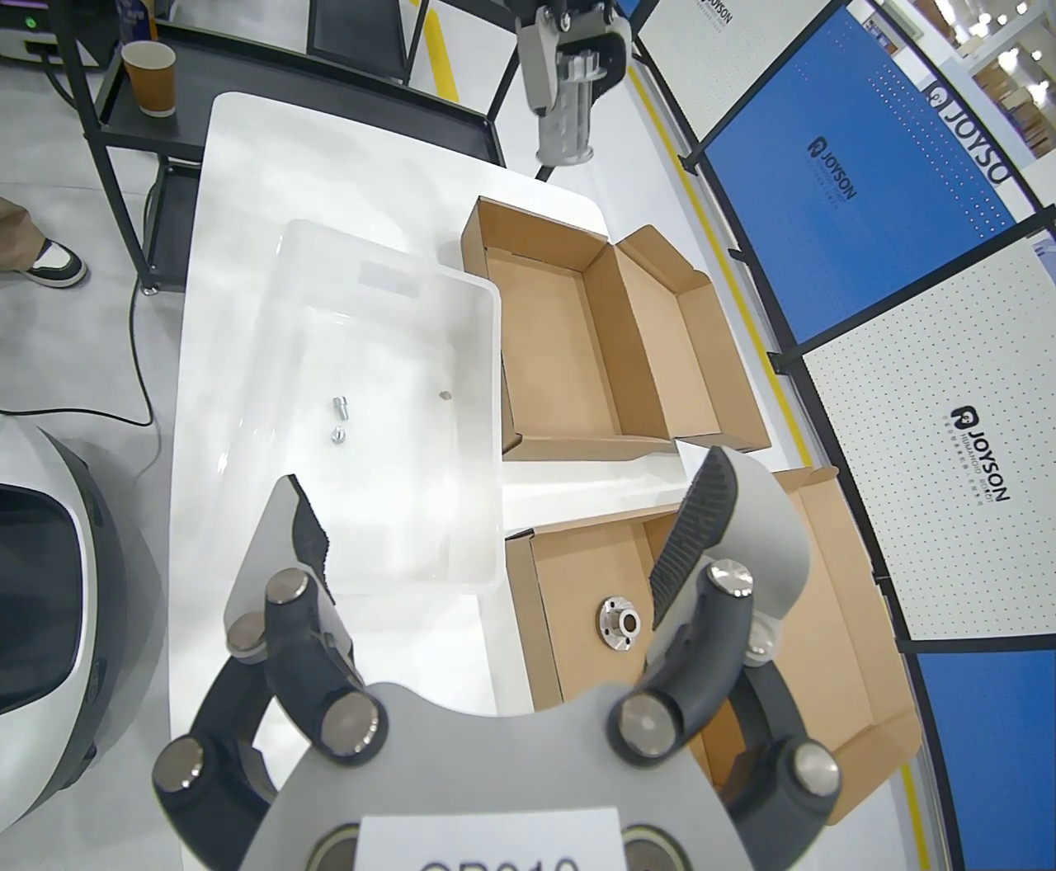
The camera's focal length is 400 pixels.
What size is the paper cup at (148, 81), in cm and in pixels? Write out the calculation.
Actual span ≈ 11.8 cm
Endpoints: (148, 40), (148, 115)
Apparent span = 115 - 40 = 75 px
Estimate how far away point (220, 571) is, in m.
0.294
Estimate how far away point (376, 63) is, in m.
1.391
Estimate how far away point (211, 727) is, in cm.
6.8
